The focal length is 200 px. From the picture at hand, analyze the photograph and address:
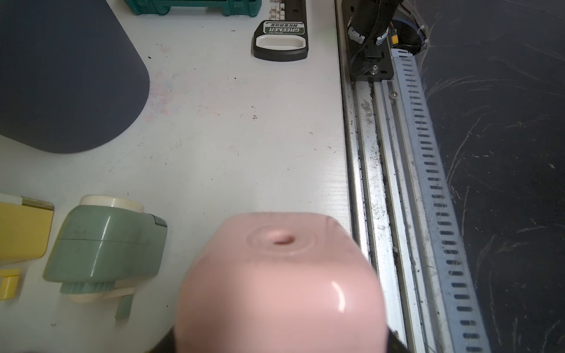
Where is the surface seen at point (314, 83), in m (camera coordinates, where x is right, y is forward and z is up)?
(0.053, 0.323, 0.143)

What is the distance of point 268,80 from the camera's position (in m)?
0.32

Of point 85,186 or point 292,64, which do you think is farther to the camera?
point 292,64

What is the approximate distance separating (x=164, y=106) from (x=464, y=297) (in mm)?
455

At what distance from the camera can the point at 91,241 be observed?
156 mm

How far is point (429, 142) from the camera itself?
288mm

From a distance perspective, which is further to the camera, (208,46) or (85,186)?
(208,46)

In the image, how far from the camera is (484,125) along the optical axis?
29.9 centimetres

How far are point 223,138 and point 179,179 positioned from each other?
79 mm

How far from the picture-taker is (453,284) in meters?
0.23

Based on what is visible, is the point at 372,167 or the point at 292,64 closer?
the point at 372,167

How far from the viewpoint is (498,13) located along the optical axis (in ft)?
1.27

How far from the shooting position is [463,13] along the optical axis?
15.18 inches

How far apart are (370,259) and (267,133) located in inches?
8.12

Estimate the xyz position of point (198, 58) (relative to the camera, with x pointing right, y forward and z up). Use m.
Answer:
(-0.142, 0.334, 0.187)

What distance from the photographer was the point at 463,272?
0.754ft

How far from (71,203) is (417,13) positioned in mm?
632
